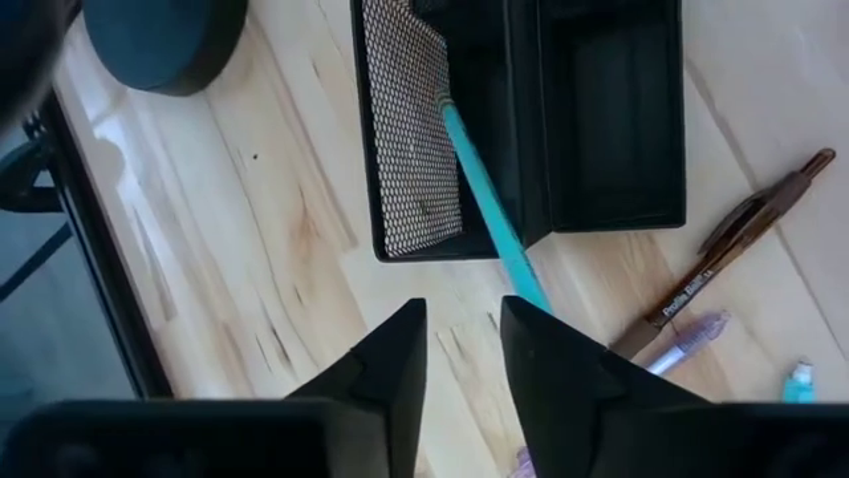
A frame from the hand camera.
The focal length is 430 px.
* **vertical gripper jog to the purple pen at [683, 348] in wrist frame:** Down by 5.9 cm
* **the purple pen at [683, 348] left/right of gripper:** Right
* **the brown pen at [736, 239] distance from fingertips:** 14.6 cm
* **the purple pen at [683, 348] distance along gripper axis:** 7.4 cm
